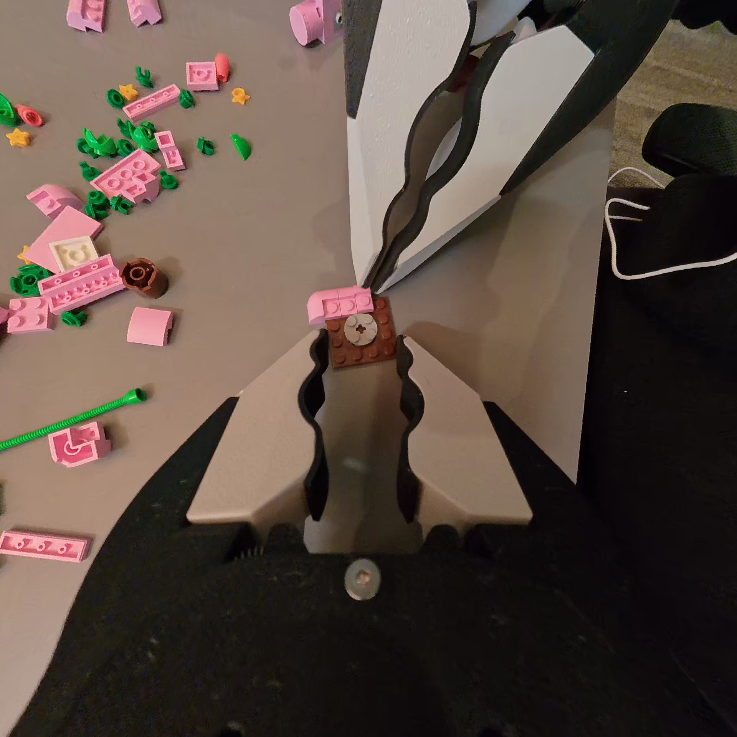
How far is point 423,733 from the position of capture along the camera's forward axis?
3.7cm

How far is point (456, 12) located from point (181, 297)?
0.148 metres

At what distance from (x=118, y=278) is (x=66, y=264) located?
0.024m

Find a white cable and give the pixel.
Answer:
(640, 276)

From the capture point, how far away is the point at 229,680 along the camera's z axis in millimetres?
40

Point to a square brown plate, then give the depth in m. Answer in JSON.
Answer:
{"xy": [359, 357], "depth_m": 0.148}

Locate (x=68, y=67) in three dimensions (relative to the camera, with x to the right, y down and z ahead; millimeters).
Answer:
(-170, -171, 175)

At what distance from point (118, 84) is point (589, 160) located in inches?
11.07

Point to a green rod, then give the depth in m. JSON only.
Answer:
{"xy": [71, 418], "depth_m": 0.133}

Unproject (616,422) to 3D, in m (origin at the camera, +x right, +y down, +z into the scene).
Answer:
(0.124, 0.027, 0.154)

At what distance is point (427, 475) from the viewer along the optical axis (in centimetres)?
7.2

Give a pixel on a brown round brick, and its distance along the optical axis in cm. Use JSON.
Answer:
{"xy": [141, 277], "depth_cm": 14.7}

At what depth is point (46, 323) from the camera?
0.141 m

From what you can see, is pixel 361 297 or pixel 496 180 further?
pixel 361 297

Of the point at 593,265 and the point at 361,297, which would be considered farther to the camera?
the point at 593,265

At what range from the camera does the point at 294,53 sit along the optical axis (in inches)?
7.52

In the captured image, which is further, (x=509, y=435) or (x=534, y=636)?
(x=509, y=435)

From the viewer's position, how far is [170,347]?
0.147m

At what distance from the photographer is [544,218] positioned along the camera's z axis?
0.589 feet

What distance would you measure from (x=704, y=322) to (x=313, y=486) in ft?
0.608

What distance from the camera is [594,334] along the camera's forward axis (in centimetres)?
17.4
